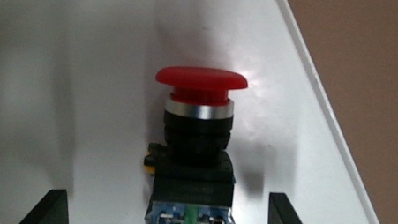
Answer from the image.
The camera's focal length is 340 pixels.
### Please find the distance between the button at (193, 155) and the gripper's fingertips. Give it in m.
0.034 metres

